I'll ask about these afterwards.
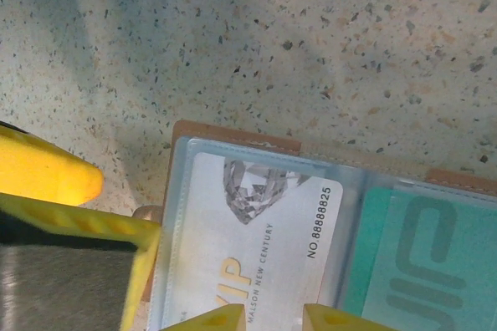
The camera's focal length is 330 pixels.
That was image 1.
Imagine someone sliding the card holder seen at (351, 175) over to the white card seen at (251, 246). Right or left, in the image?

left

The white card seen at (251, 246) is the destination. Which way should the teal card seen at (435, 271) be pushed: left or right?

left

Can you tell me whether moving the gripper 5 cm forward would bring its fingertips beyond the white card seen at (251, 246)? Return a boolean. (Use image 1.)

true

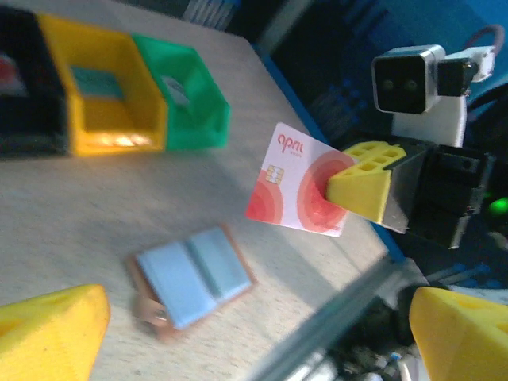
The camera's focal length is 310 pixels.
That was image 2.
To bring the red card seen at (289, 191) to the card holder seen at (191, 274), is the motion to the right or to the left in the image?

left

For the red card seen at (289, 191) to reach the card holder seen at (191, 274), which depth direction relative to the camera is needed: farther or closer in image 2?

farther

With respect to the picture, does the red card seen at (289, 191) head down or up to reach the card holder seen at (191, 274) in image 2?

down

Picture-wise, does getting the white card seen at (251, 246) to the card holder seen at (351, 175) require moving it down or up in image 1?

up

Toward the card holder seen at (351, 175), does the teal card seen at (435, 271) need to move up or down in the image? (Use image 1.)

up

